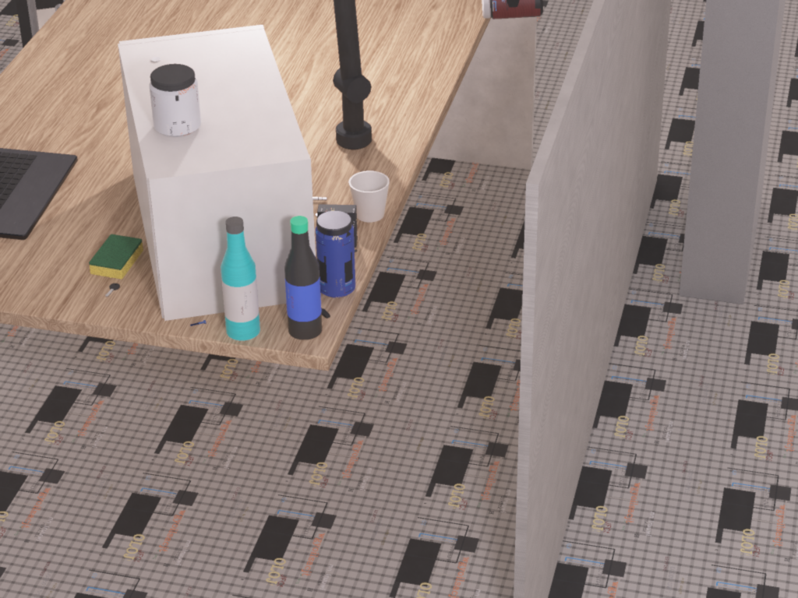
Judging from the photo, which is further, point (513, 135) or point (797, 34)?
point (797, 34)

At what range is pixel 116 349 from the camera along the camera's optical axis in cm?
445.0

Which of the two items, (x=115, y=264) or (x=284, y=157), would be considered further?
(x=115, y=264)

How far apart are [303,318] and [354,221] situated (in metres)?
0.298

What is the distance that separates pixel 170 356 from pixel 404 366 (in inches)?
22.51

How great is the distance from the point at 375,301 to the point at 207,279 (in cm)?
140.5

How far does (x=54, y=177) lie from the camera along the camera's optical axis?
3.624 meters

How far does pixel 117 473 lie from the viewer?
4.078 m

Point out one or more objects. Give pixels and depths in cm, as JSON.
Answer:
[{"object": "sponge", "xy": [116, 256], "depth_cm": 336.6}, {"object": "bottle", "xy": [239, 285], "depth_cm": 312.6}]

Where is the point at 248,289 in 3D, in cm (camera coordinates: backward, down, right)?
(-313.9, -1.7, -25.8)

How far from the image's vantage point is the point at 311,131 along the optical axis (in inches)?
148.63

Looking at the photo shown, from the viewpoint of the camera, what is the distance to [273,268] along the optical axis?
3234 millimetres

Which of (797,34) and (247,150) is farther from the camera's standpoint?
(797,34)

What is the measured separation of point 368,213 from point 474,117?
5.326ft

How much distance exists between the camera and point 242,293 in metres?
3.138

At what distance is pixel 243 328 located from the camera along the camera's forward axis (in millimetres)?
3181

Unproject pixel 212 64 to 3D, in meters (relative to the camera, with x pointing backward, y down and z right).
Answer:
(-3.403, -0.439, -0.349)

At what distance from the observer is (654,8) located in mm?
4294
